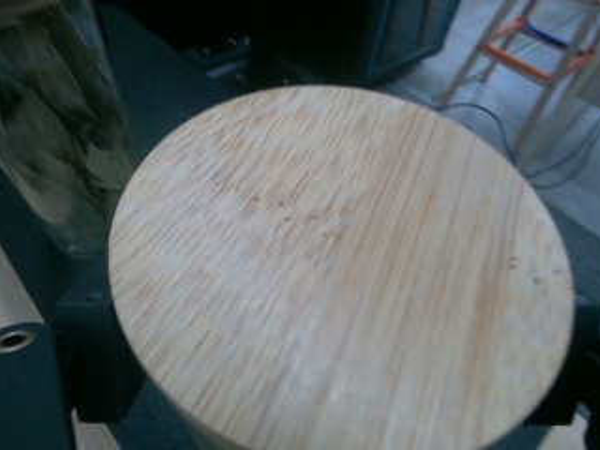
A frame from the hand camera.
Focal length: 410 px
The spot at (64, 173) is it farther from camera than the spot at (557, 167)? True or false?
false
Estimate the distance from the camera to the spot at (349, 38). I need it in meters. Round it.
Measured from the camera, the spot at (349, 38) is 1.5 m away.
I need to know which of the spot at (484, 98) and the spot at (117, 100) is farther from the camera.
Between the spot at (117, 100) and the spot at (484, 98), the one that lies farther from the camera is the spot at (484, 98).
How do the spot at (495, 64) and the spot at (501, 36) compare, which is closer to the camera?
Depth-wise, of the spot at (495, 64) and the spot at (501, 36), the nearer is the spot at (501, 36).
How far apart, point to point, are the spot at (557, 167) and the spot at (64, 173), in meters? Round it.
The distance from the spot at (557, 167) to the spot at (64, 173) is 1.8 m.
Please give distance of the spot at (501, 36) from the spot at (117, 100). I need it in meters. Round it.
A string stretched from the spot at (501, 36) to the spot at (117, 100) would measure 1.8 m.
Estimate the distance that separates the spot at (495, 64) and the spot at (349, 38). I need it in meters. Round it.
The distance from the spot at (495, 64) to the spot at (349, 38) is 0.9 m.
